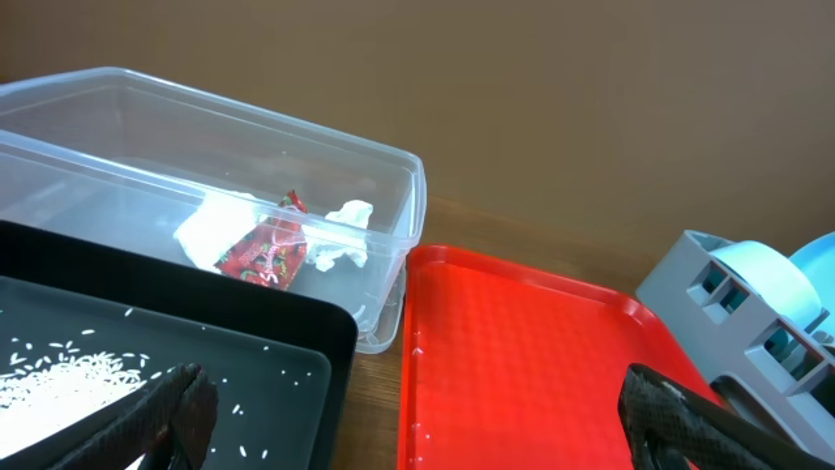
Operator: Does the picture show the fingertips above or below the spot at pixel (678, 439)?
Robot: Above
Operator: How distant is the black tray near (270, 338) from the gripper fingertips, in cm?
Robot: 24.3 centimetres
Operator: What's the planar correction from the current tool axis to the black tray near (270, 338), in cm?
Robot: Left 10.8 centimetres / down 13.1 centimetres
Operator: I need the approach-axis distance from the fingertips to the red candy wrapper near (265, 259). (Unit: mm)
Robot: 213 millimetres
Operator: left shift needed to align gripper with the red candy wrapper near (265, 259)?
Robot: Yes
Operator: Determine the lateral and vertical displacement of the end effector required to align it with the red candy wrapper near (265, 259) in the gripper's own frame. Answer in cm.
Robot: Left 11.7 centimetres / down 8.6 centimetres
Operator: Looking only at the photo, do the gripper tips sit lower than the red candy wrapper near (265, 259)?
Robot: Yes
